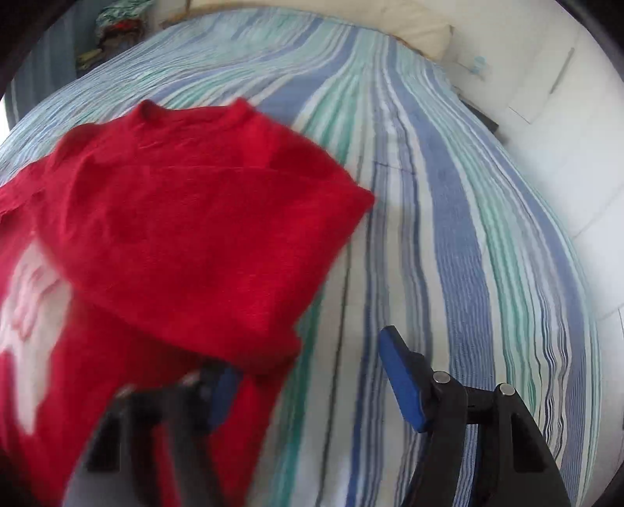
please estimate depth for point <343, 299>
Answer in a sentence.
The distance from the camera to point <343, 299> is 0.139 m.
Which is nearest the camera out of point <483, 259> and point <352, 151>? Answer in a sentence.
Comparing point <483, 259> and point <352, 151>, the smaller distance from the camera belongs to point <483, 259>.
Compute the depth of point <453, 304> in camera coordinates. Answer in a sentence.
Looking through the camera, point <453, 304> is about 0.153 m away.
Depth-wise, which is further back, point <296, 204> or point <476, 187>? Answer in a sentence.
Comparing point <296, 204> with point <476, 187>, the object at greater depth is point <476, 187>.
